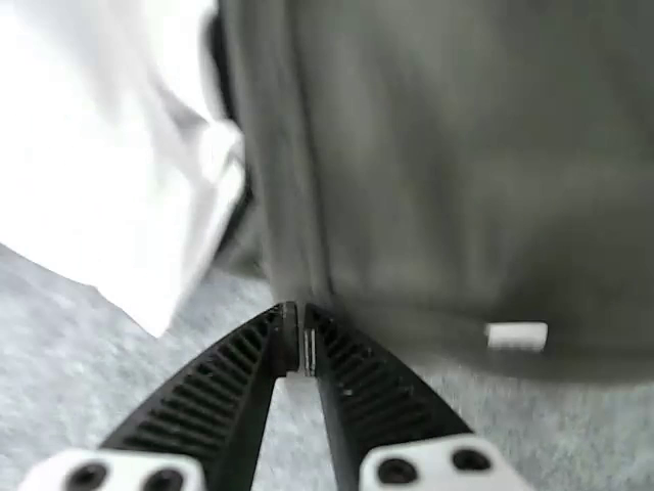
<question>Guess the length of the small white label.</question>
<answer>1.7 centimeters</answer>
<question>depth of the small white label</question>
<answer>13.9 centimeters</answer>
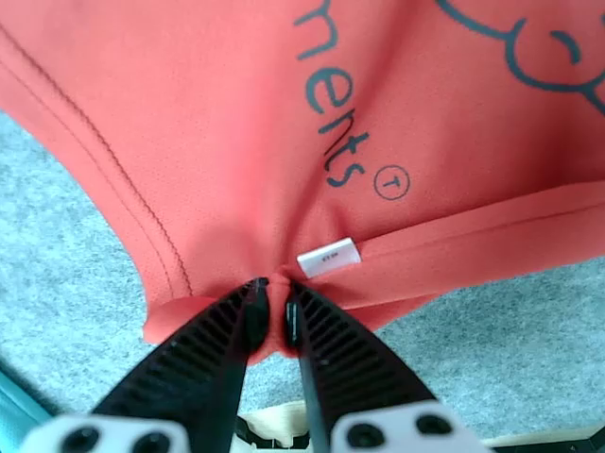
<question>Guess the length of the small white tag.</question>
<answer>2.0 centimeters</answer>
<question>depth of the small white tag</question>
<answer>14.6 centimeters</answer>
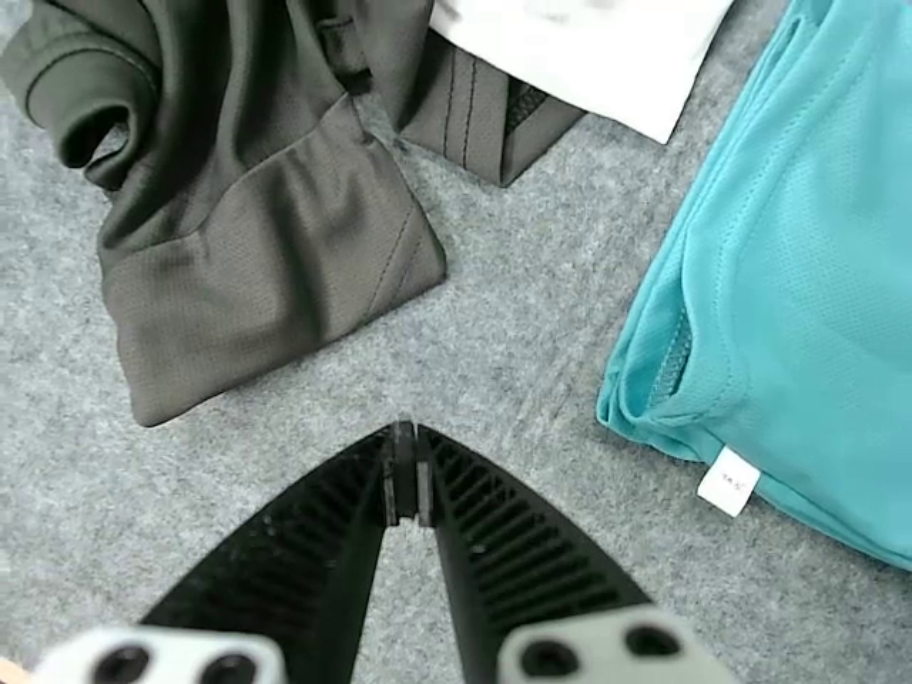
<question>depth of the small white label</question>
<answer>19.0 centimeters</answer>
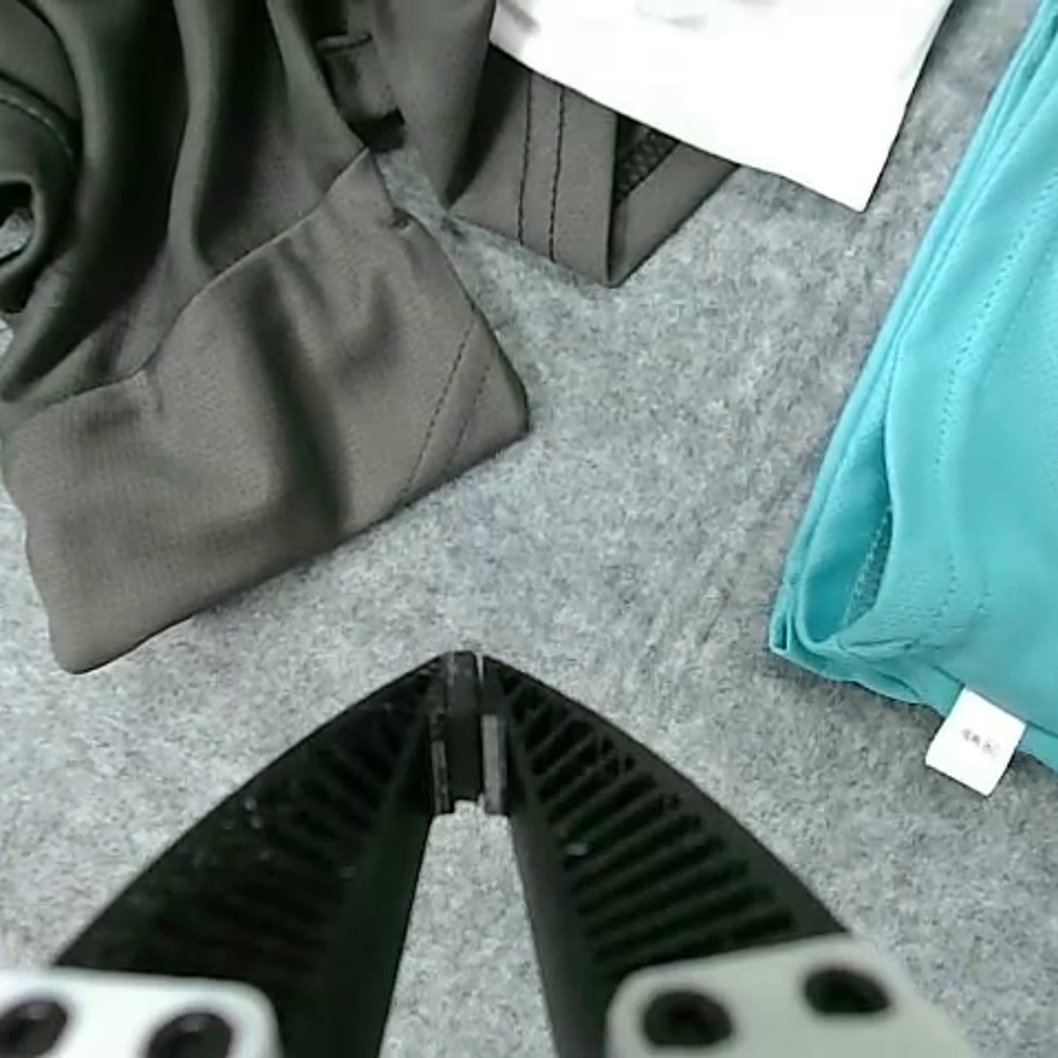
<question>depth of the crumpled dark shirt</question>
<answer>17.9 centimeters</answer>
